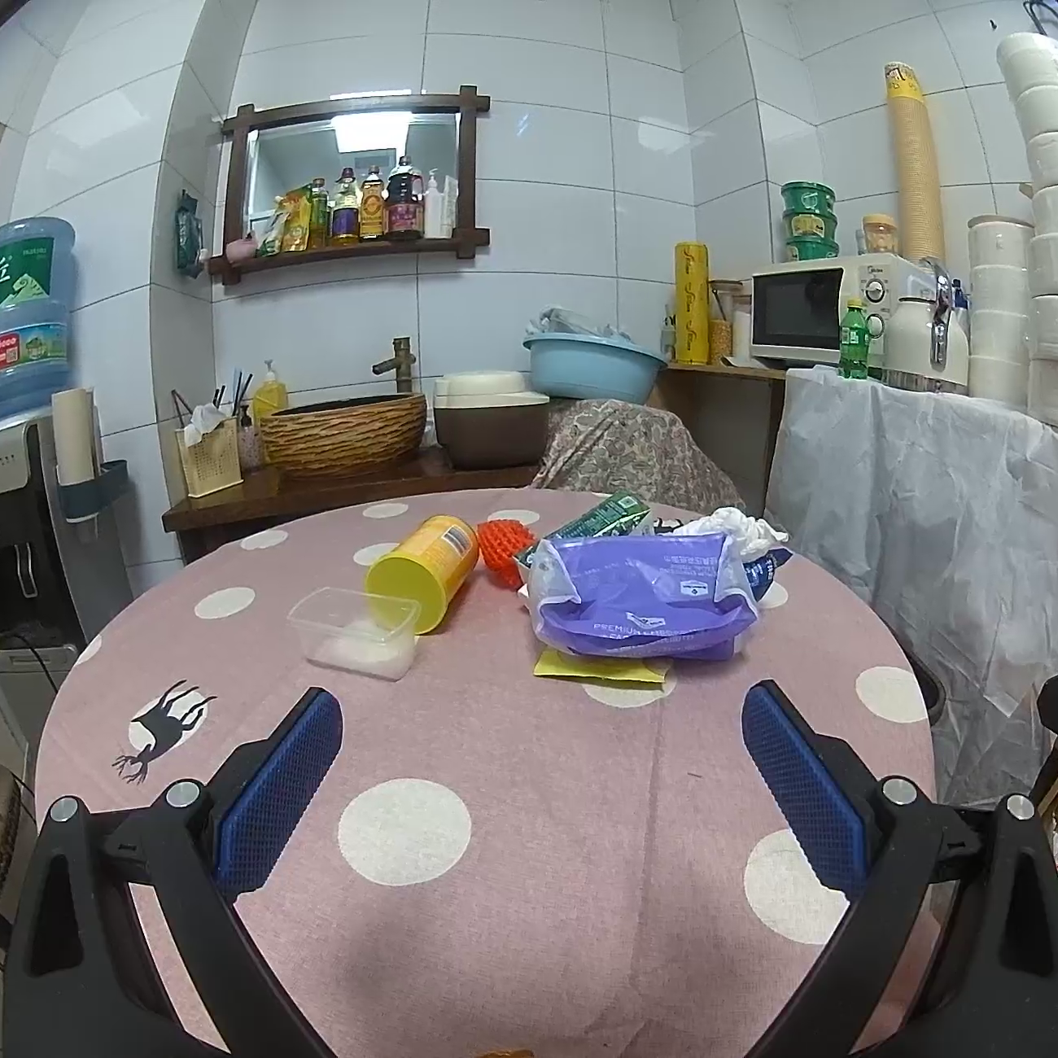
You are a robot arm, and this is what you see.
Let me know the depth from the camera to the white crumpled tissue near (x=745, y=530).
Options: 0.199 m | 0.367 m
0.367 m
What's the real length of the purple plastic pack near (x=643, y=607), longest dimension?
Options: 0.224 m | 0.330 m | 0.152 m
0.152 m
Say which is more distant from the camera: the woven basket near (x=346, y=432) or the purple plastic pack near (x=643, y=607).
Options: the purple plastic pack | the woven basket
the woven basket
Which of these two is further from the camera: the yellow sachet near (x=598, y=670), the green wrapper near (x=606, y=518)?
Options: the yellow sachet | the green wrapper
the green wrapper
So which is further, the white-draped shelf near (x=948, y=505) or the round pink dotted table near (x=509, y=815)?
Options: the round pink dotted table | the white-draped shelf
the white-draped shelf
